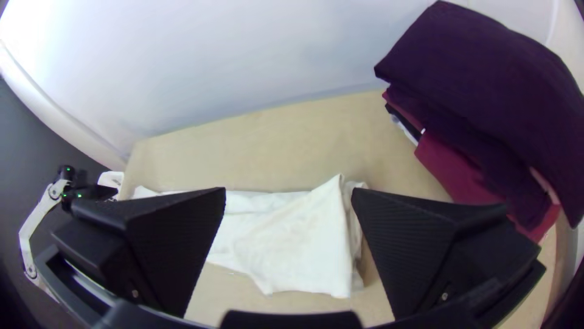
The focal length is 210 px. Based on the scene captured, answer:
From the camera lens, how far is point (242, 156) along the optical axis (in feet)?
1.39

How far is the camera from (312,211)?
30.7 centimetres

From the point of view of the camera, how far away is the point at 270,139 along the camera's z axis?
0.42 metres

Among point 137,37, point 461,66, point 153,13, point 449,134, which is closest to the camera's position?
point 461,66

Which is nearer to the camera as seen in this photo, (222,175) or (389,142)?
(389,142)

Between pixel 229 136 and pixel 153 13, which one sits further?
pixel 229 136

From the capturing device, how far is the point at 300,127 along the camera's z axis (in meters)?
0.41

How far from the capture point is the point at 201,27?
0.34 meters

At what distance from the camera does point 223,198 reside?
0.327ft

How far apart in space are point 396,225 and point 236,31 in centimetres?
40.6

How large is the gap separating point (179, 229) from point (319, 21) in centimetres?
37.7

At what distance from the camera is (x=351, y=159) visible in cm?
33.3

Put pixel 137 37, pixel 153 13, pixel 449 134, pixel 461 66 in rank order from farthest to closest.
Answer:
pixel 137 37 > pixel 153 13 > pixel 449 134 > pixel 461 66

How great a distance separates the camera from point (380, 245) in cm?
7.6

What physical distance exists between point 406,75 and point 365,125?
16.1cm

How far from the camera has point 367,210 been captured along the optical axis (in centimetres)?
9.1

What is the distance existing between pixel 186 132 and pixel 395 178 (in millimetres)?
537

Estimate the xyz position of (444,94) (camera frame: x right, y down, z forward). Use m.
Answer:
(0.151, -0.045, 0.164)

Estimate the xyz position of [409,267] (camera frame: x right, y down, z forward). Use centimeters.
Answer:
(4.1, 4.5, 5.5)

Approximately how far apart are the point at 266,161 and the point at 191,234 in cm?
32.5

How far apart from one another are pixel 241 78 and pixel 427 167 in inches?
16.30

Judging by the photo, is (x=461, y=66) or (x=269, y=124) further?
(x=269, y=124)

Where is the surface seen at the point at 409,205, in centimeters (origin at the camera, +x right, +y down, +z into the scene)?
(4.0, 2.2, 6.1)
